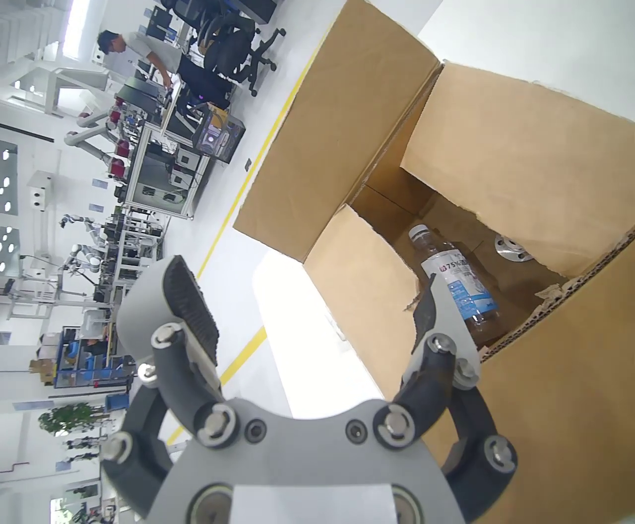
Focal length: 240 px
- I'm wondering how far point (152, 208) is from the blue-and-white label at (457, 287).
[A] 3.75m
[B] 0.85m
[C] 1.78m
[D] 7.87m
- A
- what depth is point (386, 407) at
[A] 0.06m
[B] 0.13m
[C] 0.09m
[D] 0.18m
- A
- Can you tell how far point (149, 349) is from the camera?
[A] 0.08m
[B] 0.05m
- A
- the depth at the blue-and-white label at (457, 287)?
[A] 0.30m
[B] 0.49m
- A
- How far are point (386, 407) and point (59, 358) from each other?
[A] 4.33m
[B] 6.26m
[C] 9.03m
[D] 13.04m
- B
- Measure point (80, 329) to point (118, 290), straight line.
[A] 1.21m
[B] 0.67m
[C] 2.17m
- A
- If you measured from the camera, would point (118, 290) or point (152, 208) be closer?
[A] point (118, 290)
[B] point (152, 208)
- B
